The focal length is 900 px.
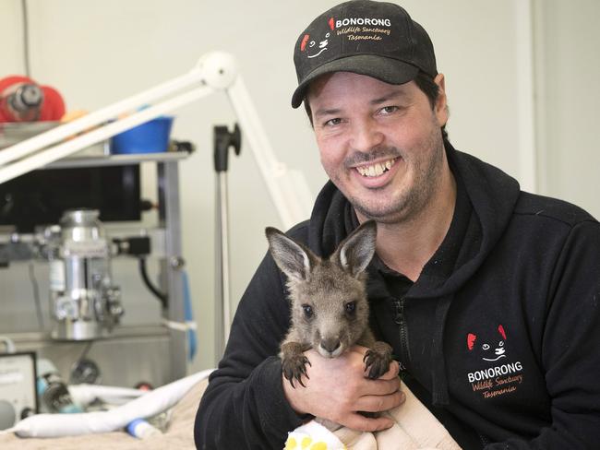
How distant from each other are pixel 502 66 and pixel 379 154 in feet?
9.63

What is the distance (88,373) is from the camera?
324 centimetres

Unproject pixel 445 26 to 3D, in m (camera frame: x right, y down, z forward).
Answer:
(0.70, -0.95, 4.33)

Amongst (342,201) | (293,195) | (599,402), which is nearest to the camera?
(599,402)

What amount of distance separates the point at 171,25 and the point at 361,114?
2.70 m

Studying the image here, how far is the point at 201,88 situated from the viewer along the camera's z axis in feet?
8.65

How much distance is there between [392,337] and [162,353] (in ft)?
5.87

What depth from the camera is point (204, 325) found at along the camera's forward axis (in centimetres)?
423

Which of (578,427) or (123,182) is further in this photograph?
(123,182)

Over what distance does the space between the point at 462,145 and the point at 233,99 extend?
1.98m

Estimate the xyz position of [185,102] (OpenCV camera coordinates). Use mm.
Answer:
(-327, -348, 2568)

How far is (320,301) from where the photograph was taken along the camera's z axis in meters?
1.66

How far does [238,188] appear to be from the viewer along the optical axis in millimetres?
4184

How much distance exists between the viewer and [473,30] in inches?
171

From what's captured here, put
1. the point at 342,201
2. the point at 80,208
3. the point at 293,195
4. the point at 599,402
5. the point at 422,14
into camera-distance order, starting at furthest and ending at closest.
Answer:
the point at 422,14
the point at 80,208
the point at 293,195
the point at 342,201
the point at 599,402

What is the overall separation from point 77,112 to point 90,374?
94cm

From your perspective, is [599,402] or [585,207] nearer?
[599,402]

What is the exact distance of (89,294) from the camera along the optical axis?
3086mm

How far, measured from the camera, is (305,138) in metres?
4.24

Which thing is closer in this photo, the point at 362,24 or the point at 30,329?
the point at 362,24

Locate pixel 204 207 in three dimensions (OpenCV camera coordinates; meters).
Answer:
(-0.44, -0.08, 4.17)

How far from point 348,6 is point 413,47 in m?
0.14

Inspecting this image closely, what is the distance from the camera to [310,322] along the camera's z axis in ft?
5.44
